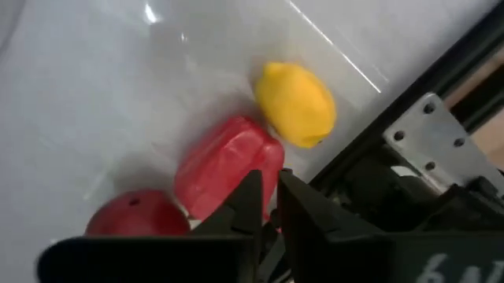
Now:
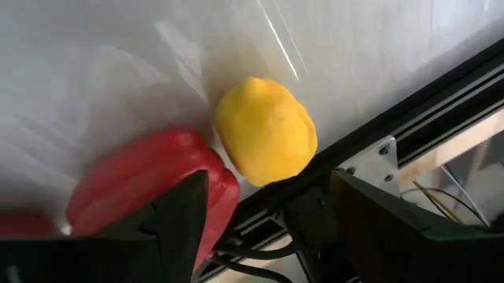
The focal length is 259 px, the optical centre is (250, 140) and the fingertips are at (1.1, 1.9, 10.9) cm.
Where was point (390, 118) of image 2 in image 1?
[426, 78]
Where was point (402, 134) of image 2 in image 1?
[447, 92]
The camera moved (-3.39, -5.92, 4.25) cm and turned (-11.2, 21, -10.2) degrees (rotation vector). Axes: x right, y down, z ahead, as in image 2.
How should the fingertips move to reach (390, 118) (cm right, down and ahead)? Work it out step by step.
In image 1: (426, 78)
Lens distortion: small
Without the rotation = (426, 78) rotated by (11.2, -21, 10.2) degrees = (327, 58)
Disparity in x = 327 - 390 = -63 px
Pixels from centre = 327 - 250 = 77 px
Depth = (focal length × move right - pixels from centre × move ahead) / disparity = (259 × (-3.39) - 77 × 4.25) / (-63) = (-878.01 - 327.25) / (-63) = -1205.26 / (-63) = 19.1 cm
Right of the camera = (x - centre x) × depth / focal length = (390 - 250) × 19.1 / 259 = 10.3 cm
Down from the camera = (y - centre y) × depth / focal length = (118 - 140) × 19.1 / 259 = -1.6 cm
From the fingertips = (right, down, depth) - fingertips = (10.3, -1.6, 19.1) - (1.1, 1.9, 10.9) = (9.2, -3.5, 8.2) cm
Between the fingers? no
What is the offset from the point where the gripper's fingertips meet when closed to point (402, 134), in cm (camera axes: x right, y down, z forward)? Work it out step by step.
In image 1: (447, 92)
Lens distortion: small
Without the rotation = (447, 92) rotated by (11.2, -21, 10.2) degrees = (339, 74)
Disparity in x = 339 - 402 = -63 px
Pixels from centre = 339 - 250 = 89 px
Depth = (focal length × move right - pixels from centre × move ahead) / disparity = (259 × (-3.39) - 89 × 4.25) / (-63) = (-878.01 - 378.25) / (-63) = -1256.26 / (-63) = 19.9 cm
Right of the camera = (x - centre x) × depth / focal length = (402 - 250) × 19.9 / 259 = 11.7 cm
Down from the camera = (y - centre y) × depth / focal length = (134 - 140) × 19.9 / 259 = -0.5 cm
From the fingertips = (right, down, depth) - fingertips = (11.7, -0.5, 19.9) - (1.1, 1.9, 10.9) = (10.6, -2.4, 9.0) cm
Between the fingers? no
